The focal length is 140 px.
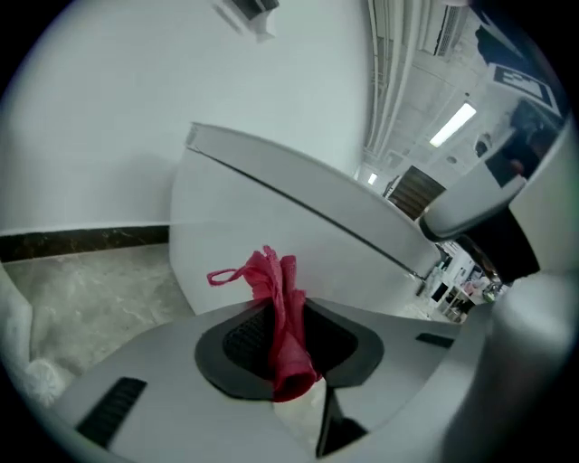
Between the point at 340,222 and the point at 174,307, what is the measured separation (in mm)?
517

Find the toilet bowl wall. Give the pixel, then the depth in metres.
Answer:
(298,245), 0.162 metres

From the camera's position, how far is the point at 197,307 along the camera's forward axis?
1.090 ft

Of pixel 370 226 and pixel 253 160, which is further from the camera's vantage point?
pixel 253 160

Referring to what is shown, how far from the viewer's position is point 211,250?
0.25m

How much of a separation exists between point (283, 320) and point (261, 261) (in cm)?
5.0

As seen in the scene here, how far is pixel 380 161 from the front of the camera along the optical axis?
3116 mm

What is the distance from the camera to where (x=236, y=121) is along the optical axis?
0.48m

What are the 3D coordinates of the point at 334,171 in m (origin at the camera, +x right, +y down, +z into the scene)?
(0.050, -0.065, 0.136)

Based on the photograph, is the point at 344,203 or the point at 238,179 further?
the point at 238,179

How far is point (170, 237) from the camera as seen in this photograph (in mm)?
392

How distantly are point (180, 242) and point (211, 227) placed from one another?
19.6cm

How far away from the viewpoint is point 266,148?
169 mm

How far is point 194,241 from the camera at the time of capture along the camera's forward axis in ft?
0.95

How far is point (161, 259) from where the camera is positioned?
1.427 feet

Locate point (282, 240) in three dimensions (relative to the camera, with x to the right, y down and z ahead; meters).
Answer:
(-0.007, 0.012, 0.172)

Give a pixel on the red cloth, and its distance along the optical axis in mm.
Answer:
(285,330), 92 mm

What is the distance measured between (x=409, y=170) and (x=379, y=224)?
165.59 inches

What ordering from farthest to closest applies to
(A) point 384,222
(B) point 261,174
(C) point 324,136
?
(C) point 324,136, (B) point 261,174, (A) point 384,222
